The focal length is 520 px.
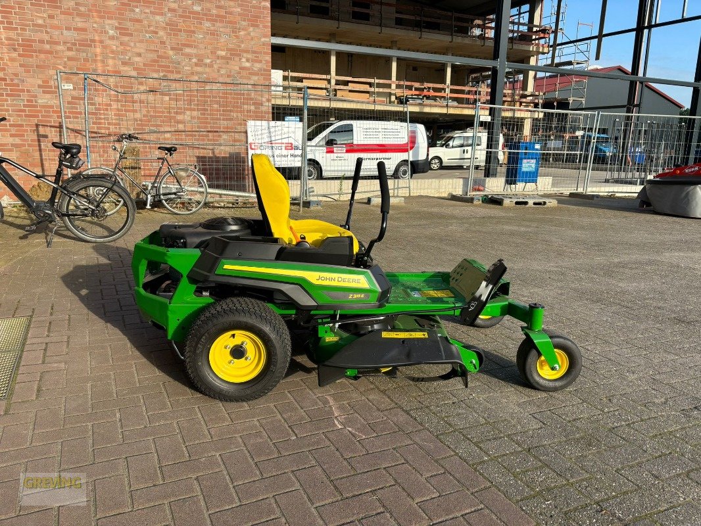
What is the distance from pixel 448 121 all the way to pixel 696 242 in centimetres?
2623

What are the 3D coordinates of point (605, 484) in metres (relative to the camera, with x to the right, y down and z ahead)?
(1.15, 1.00, 2.36)

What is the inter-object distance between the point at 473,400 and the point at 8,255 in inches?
219

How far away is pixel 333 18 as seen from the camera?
29.1 m

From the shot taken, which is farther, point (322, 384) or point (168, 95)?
point (168, 95)

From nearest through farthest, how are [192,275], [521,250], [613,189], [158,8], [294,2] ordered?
1. [192,275]
2. [521,250]
3. [158,8]
4. [613,189]
5. [294,2]

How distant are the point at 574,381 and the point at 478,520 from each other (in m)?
1.50

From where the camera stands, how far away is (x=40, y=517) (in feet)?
6.73

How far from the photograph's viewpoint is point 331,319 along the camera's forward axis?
317cm

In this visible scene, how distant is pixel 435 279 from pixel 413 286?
0.96 feet

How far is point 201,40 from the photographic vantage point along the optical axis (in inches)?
420

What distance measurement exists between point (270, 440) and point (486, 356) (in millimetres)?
1777

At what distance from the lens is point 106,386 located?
312 cm

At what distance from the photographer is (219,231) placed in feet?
11.4

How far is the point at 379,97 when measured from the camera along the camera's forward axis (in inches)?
1091

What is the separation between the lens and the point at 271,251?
3072 mm

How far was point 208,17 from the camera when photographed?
10.6 meters

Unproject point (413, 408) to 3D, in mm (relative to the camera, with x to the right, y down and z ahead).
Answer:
(358, 830, 2986)

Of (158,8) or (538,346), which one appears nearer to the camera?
(538,346)

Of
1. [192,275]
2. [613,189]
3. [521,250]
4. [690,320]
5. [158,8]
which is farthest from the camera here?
[613,189]

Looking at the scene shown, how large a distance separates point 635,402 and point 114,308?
3.97 m

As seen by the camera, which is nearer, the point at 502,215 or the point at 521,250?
the point at 521,250

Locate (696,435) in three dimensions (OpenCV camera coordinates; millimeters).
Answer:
(1839, 917, 2783)
